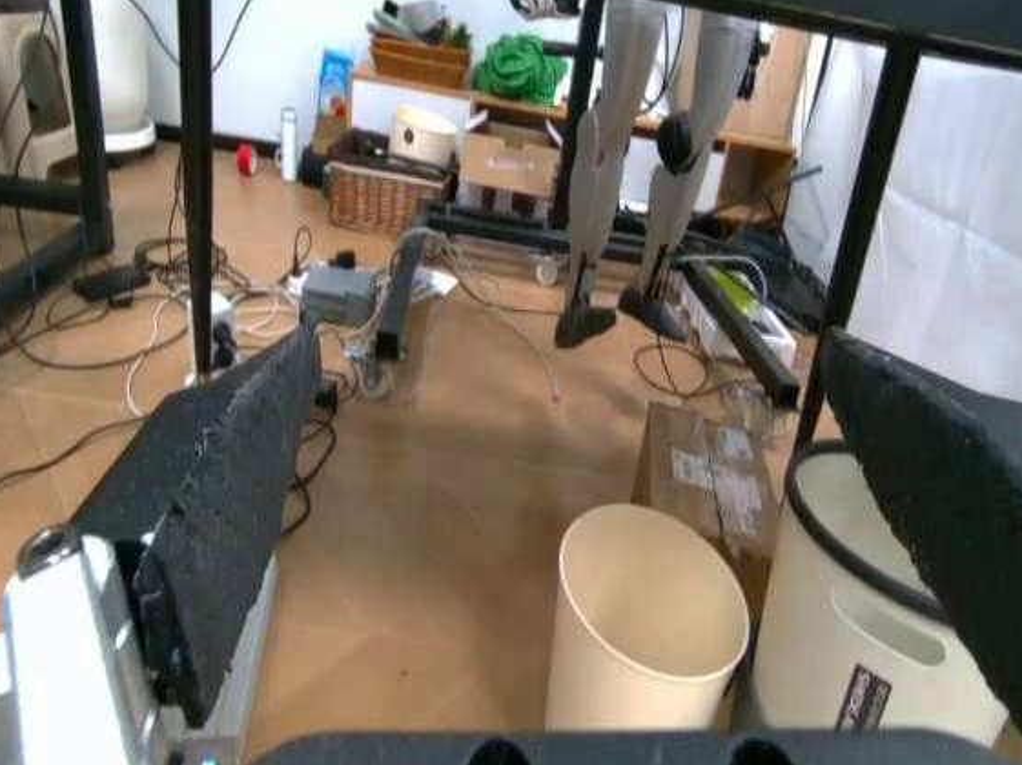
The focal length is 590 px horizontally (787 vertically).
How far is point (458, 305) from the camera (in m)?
1.856
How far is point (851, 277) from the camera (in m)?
1.045
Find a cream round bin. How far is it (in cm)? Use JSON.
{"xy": [653, 614], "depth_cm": 81.1}
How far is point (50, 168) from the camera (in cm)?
196.4
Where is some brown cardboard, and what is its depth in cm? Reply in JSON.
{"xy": [715, 485], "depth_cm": 95.1}
